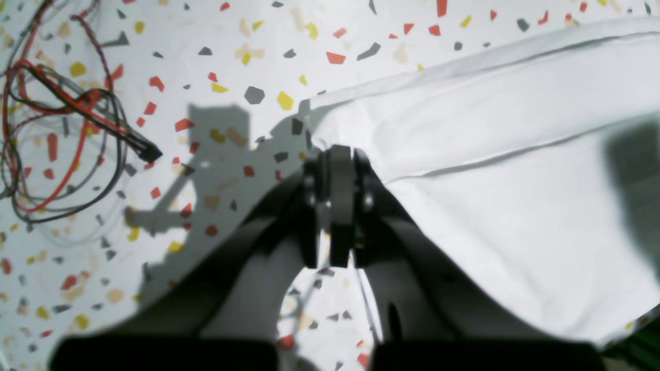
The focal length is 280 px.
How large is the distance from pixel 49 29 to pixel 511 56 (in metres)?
0.340

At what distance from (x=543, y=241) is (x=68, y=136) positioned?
1.207ft

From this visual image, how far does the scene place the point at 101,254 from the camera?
0.215 m

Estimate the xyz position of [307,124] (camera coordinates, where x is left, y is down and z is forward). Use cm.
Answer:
(2.1, -4.7, 20.8)

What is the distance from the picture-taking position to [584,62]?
199mm

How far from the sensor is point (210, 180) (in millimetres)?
212

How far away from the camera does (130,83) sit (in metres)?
0.207

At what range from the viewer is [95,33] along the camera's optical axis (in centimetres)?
20.3

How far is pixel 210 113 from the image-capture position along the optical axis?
209 millimetres

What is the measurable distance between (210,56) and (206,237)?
0.135 metres

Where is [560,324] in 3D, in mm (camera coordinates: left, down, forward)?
(-170, 103, 210)

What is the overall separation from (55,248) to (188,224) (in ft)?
0.352

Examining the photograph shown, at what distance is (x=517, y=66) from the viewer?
201 mm

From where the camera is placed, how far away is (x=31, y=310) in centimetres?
21.9

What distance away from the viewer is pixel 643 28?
0.637ft

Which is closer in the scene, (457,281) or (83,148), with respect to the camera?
(457,281)

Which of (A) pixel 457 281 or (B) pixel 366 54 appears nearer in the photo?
(A) pixel 457 281

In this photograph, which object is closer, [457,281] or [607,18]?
[457,281]

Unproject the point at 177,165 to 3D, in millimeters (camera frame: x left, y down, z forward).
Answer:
(120, -18, 211)

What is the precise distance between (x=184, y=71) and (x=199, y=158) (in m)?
0.065

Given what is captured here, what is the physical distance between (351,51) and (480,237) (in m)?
0.165
